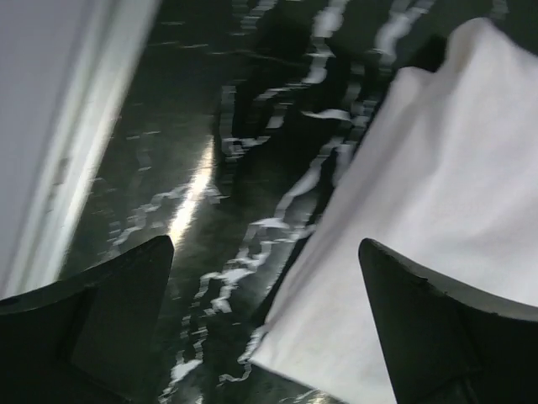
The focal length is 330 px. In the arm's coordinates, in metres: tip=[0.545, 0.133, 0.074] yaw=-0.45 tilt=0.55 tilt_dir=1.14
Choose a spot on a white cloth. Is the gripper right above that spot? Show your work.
White cloth: pixel (440, 183)
Where the gripper would land: (268, 208)
Offset right in the picture ~ 0.098 m
Offset up in the picture ~ 0.021 m
Picture right, in the arm's axes = (cos(yaw), sin(yaw)) = (cos(-0.45), sin(-0.45)) = (0.900, -0.435)
Picture up, in the arm's axes = (-sin(yaw), cos(yaw)) = (0.435, 0.900)
Move = offset right * picture right + offset up * picture up = 0.098 * (0.900, -0.435) + 0.021 * (0.435, 0.900) = (0.097, -0.024) m
New position = tip + move = (0.545, 0.133) + (0.097, -0.024) = (0.642, 0.109) m
Length of the move = sqrt(0.097**2 + (-0.024)**2) = 0.100 m
Lined up (within 0.02 m)? 0.100 >= 0.02, so no
